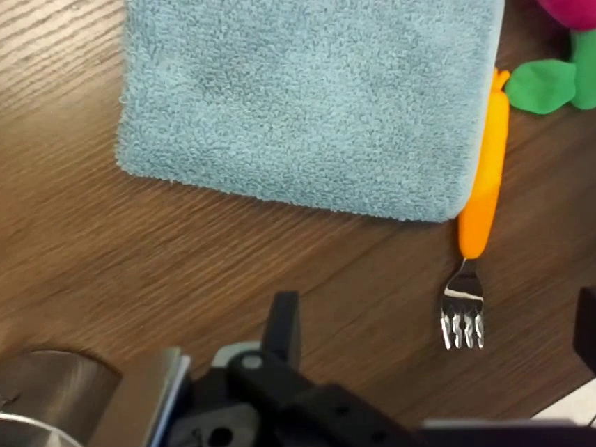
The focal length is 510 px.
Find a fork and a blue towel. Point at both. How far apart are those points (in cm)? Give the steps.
Fork: pixel (461, 296), depth ≈ 29.8 cm
Blue towel: pixel (306, 102), depth ≈ 23.5 cm
Gap in the image plane ≈ 12.8 cm
Depth gap = 29.8 - 23.5 = 6.3 cm
Distance = √(gap in the image plane² + depth gap²) = √(12.8² + 6.3²) = 14.3 cm
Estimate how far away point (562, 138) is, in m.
0.286
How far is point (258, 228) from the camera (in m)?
0.270
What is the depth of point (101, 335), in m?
0.270
